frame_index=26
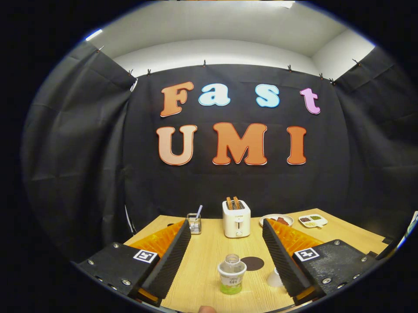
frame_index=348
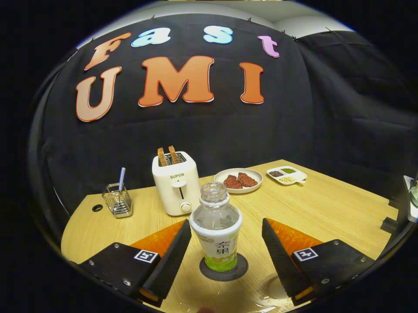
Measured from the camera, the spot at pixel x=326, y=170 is 30.2 inches away.
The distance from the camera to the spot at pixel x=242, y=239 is 10.1 inches.
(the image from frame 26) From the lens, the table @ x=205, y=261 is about 14.4 inches away.
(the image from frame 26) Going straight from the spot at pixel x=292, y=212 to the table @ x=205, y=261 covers 28.2 inches.
